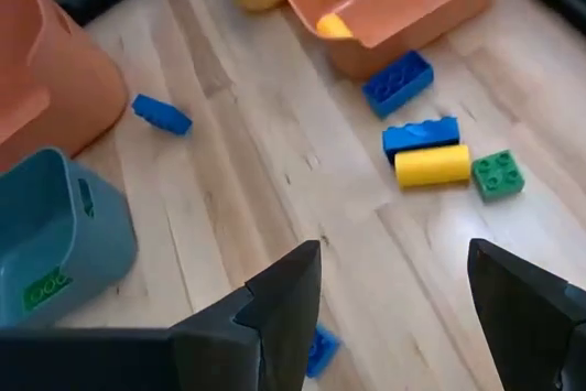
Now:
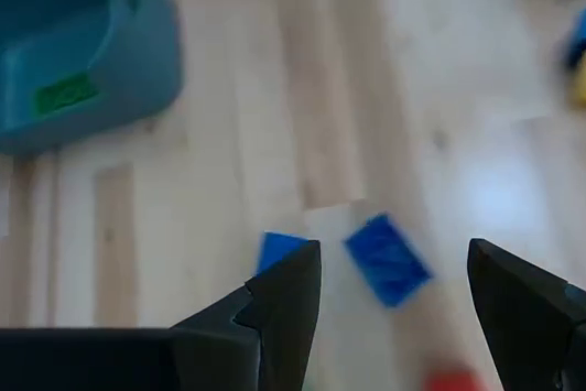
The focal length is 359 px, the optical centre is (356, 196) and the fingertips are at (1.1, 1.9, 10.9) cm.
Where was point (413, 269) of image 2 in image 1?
[319, 345]
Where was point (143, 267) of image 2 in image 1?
out of view
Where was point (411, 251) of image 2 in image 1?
[318, 330]
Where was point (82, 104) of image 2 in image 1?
[61, 290]
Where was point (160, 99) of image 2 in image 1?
[123, 267]
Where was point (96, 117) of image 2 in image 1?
[74, 296]
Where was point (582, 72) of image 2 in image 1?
[395, 169]
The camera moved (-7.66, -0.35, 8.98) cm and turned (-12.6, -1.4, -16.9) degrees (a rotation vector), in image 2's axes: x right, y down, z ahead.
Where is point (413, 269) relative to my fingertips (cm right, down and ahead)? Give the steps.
Same point in image 1: (319, 345)
Lens distortion: small
Corrected for the turn = (319, 345) rotated by (12.6, 1.4, 16.9) degrees = (302, 245)
Disparity in x = 302 − 413 = -111 px
Pixels from centre = 302 − 356 = -54 px
Depth = (focal length × move right − pixels from centre × move ahead) / disparity = (359 × (-7.66) − (-54) × 8.98) / (-111) = (-2749.94 − (-484.92)) / (-111) = -2265.02 / (-111) = 20.4 cm
Right of the camera = (x − centre x) × depth / focal length = (413 − 356) × 20.4 / 359 = 3.2 cm
Down from the camera = (y − centre y) × depth / focal length = (269 − 196) × 20.4 / 359 = 4.1 cm
From the fingertips = (right, down, depth) − fingertips = (3.2, 4.1, 20.4) − (1.1, 1.9, 10.9) = (2.1, 2.2, 9.5) cm
Is that point where the fingertips would close? no
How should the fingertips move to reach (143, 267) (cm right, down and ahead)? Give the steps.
Same point in image 1: out of view, so can't triangulate
Depth by eye ≈ 26.8 cm
Right of the camera ≈ -16.1 cm
Down from the camera ≈ 5.3 cm
From the fingertips = (right, down, depth) − fingertips = (-16.1, 5.3, 26.8) − (1.1, 1.9, 10.9) = (-17.2, 3.4, 15.9) cm
Is that point where the fingertips would close? no
